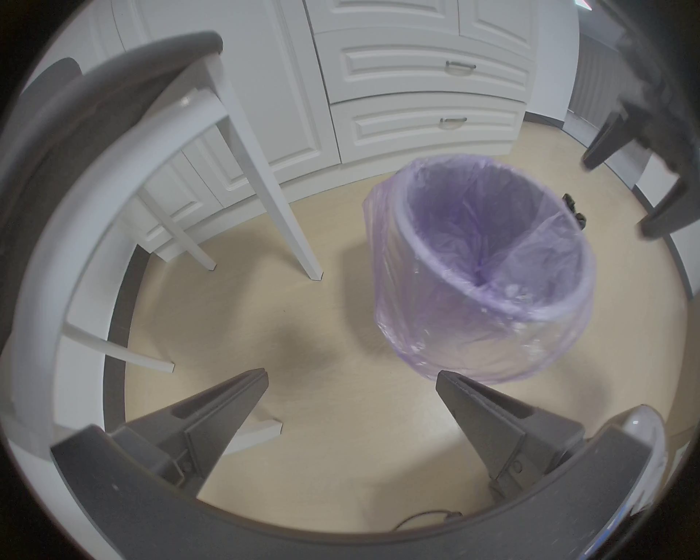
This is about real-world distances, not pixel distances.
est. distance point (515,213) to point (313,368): 16.6 inches
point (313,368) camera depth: 13.4 inches
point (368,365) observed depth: 12.9 inches
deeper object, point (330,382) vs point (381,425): Point (330,382)
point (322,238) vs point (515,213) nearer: Point (515,213)
